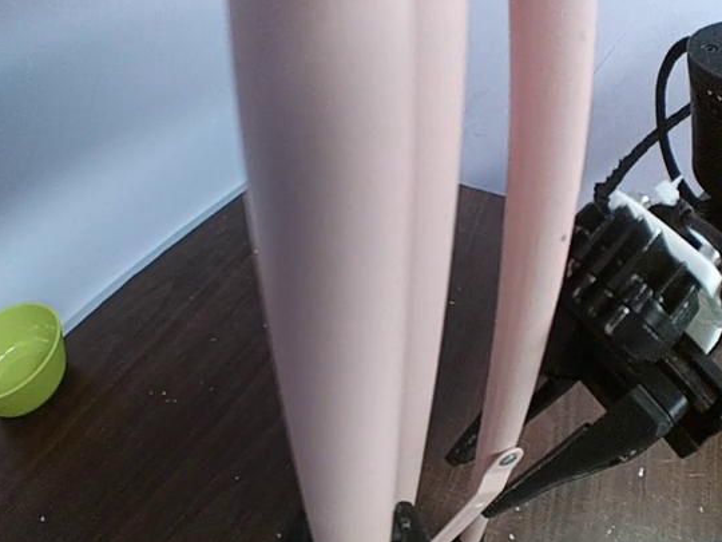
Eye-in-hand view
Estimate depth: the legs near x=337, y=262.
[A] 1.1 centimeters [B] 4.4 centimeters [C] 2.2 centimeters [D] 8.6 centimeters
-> [B]
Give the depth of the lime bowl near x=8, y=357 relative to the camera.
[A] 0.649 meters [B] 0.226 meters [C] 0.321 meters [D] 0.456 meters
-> [C]
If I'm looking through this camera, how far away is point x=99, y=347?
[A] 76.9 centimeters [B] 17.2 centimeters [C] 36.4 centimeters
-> [C]
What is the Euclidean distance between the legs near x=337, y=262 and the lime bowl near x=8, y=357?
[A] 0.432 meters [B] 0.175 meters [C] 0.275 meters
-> [A]
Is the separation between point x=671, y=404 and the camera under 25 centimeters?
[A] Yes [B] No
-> [A]
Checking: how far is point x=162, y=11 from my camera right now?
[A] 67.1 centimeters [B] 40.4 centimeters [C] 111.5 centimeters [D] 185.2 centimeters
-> [B]
